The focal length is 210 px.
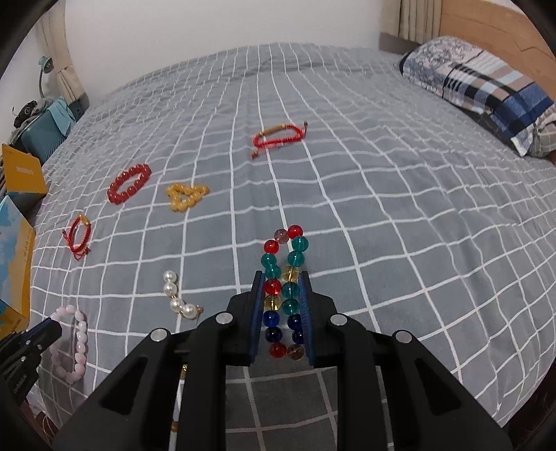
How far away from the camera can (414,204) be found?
0.197 m

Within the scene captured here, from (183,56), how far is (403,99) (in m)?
1.018

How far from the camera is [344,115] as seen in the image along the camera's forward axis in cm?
33.6

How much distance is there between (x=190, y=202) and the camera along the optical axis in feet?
0.695

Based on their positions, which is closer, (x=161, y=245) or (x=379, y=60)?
(x=161, y=245)

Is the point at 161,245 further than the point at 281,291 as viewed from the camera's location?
Yes

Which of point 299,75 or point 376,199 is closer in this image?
point 376,199

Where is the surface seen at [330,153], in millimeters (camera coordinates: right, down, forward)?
(57, -89, 250)

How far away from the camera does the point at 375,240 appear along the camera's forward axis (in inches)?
6.83

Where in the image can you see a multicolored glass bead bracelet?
(283, 264)

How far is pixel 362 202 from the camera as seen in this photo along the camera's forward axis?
0.660ft

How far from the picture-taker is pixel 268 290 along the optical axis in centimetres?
11.9

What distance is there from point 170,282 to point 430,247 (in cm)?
22.8

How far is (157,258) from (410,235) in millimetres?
235

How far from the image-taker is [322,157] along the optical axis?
0.248m

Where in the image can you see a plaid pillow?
(480, 90)

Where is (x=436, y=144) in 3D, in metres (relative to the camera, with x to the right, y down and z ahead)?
(0.240, -0.129, 0.257)

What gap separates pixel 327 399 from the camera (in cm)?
10.2

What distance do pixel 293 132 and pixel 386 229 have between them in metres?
0.192
